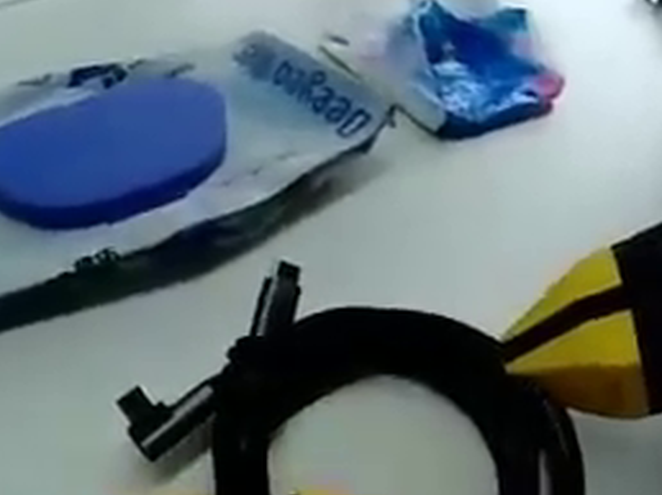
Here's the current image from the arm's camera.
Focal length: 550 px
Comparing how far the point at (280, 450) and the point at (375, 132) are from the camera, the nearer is the point at (280, 450).
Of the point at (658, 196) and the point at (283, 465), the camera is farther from the point at (658, 196).
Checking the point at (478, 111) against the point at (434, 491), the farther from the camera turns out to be the point at (478, 111).
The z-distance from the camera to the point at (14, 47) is 25.8 cm.
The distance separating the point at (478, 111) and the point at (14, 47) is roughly 26.2 cm.
